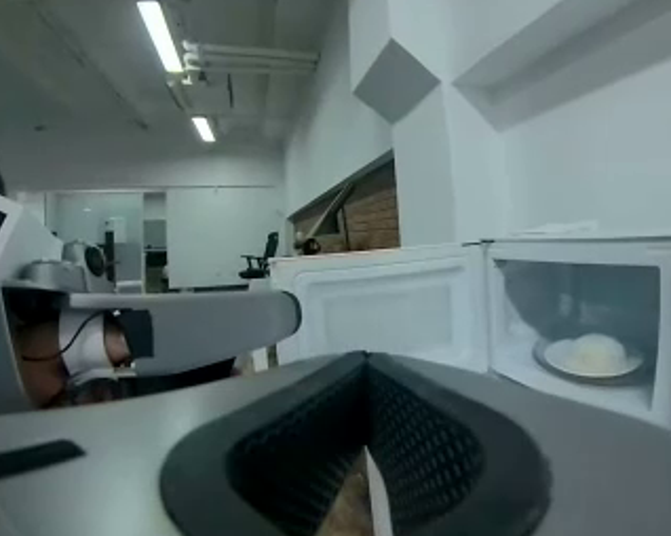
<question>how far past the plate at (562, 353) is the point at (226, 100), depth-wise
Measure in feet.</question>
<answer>11.7ft</answer>
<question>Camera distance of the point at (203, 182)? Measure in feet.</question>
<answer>16.8ft</answer>
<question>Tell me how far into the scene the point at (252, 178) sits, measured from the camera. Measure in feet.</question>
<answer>17.2ft</answer>
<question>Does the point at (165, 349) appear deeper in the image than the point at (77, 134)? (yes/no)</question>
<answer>No</answer>
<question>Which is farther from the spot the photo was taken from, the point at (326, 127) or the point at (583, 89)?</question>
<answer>The point at (326, 127)</answer>
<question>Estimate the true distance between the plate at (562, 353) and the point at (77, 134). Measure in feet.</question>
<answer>22.3ft</answer>
